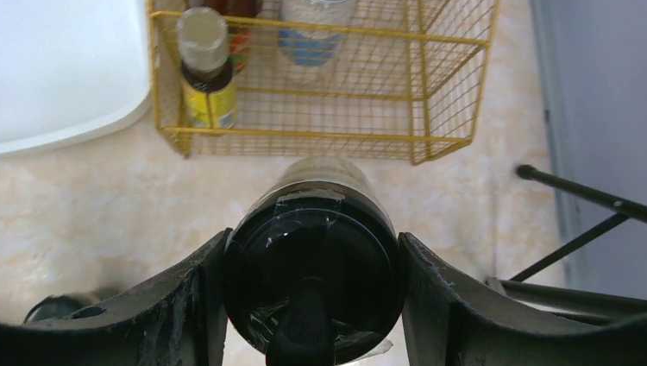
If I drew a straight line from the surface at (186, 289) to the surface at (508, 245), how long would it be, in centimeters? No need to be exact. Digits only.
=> 43
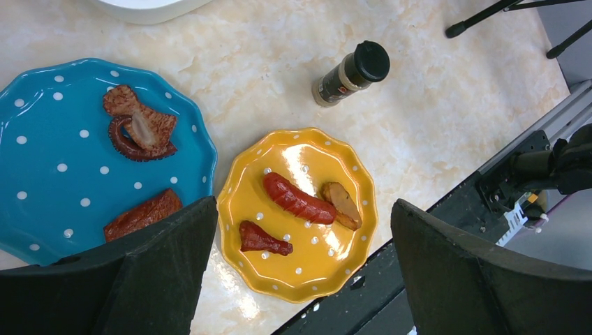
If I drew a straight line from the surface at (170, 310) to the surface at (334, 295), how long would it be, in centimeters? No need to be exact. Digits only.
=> 31
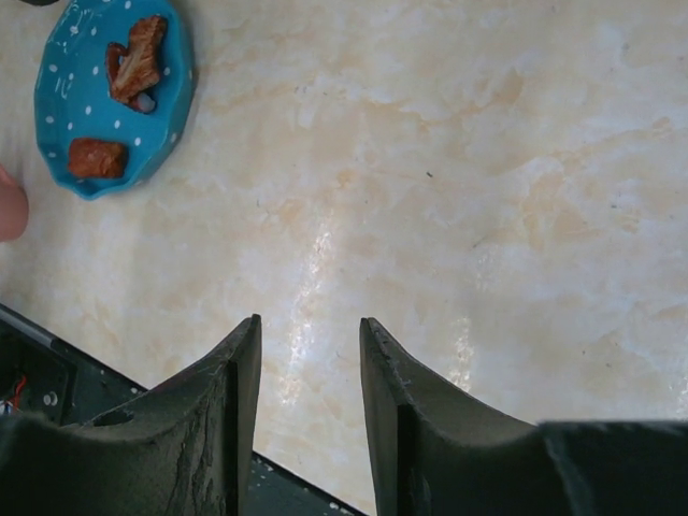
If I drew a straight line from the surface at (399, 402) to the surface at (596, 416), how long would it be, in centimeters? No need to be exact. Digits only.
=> 21
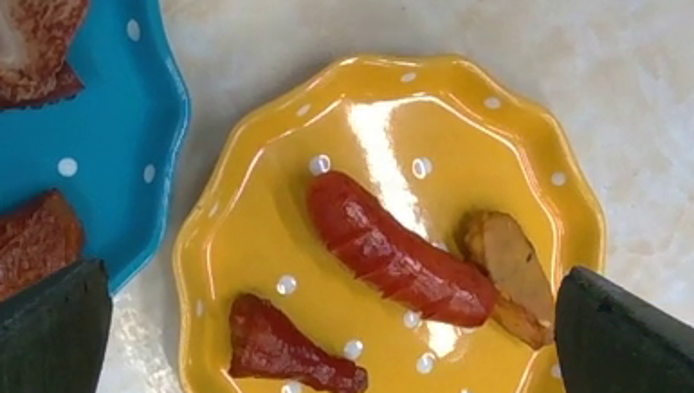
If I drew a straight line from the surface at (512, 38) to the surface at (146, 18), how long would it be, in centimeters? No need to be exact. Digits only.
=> 17
